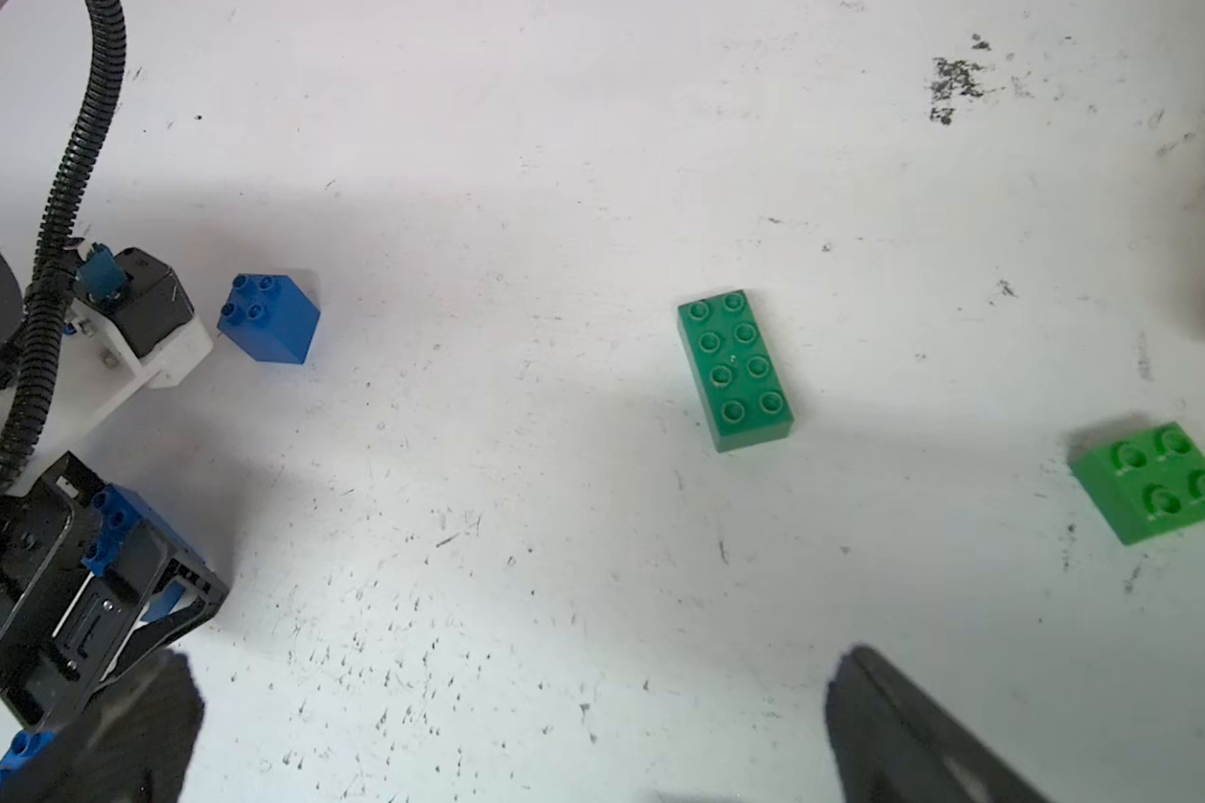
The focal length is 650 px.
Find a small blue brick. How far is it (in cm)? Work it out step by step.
Location: (270, 317)
Edge pixels: (225, 302), (313, 332)
Span in pixels = sqrt((313 - 225)^2 + (332 - 302)^2) = 93 px
Actual span: about 4.8 cm
Distance = focal length * actual span / span in pixels = 650 * 4.8 / 93 = 33.5 cm
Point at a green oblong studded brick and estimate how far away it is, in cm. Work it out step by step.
Location: (724, 341)
Edge pixels: (713, 297), (757, 443)
Span in pixels = sqrt((757 - 713)^2 + (443 - 297)^2) = 152 px
Actual span: about 6.6 cm
Distance = focal length * actual span / span in pixels = 650 * 6.6 / 152 = 28.2 cm
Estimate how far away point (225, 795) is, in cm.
26.8
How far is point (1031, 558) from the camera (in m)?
0.25
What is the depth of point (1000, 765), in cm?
7.2
